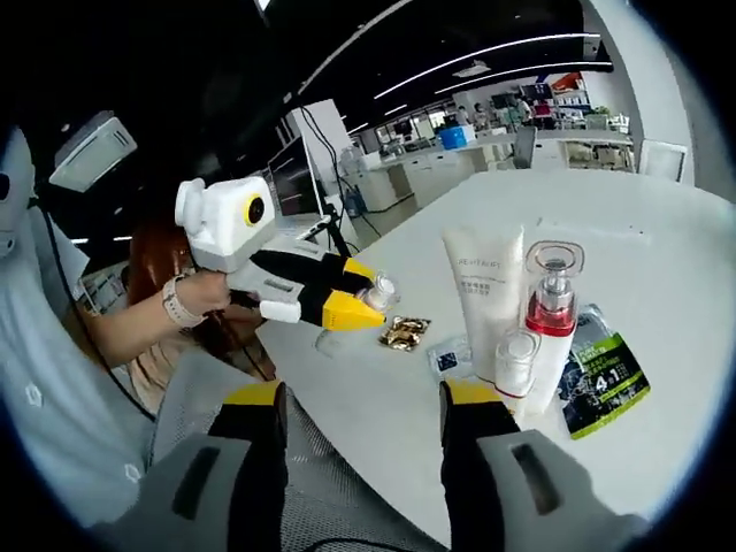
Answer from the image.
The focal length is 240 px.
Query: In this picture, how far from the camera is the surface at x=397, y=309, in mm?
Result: 405 mm
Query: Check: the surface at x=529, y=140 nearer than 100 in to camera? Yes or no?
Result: yes
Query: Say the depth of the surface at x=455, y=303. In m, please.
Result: 0.359 m
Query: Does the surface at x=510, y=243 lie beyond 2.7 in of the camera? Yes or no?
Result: yes
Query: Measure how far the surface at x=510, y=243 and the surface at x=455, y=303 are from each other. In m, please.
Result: 0.250 m
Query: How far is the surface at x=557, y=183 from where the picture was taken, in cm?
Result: 58.2 cm
